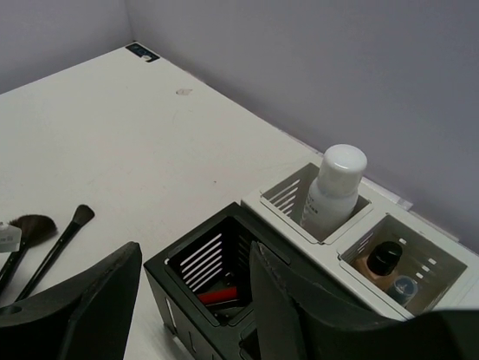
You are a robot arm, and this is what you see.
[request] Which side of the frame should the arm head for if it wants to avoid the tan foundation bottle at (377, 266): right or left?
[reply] left
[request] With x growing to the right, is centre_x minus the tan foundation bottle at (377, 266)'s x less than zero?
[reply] yes
